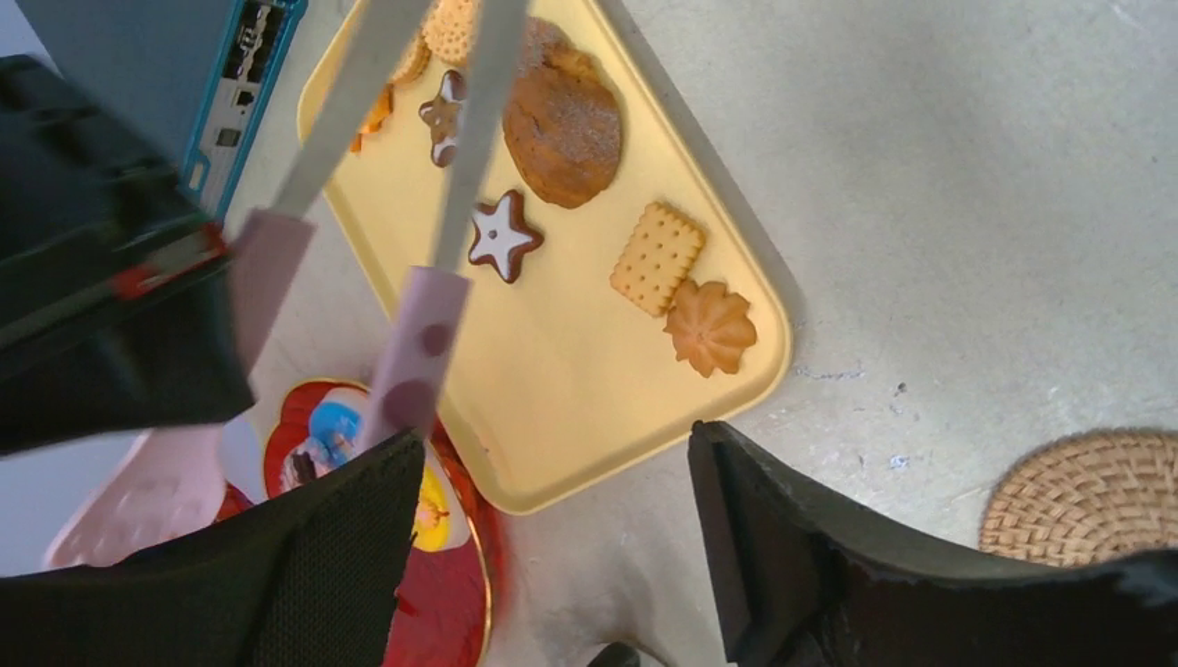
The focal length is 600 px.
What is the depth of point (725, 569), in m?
0.118
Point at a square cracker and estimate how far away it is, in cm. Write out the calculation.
Location: (664, 243)
Opposite edges: (632, 301), (681, 214)
Size in the image = √((681 - 632)² + (301 - 214)²) = 100 px
Physical size ≈ 4.7 cm
Distance = focal length × physical size / size in the image = 600 × 4.7 / 100 = 28.2 cm
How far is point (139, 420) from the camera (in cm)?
12.8
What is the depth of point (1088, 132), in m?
0.197
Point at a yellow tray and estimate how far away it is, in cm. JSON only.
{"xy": [570, 396], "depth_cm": 32.9}
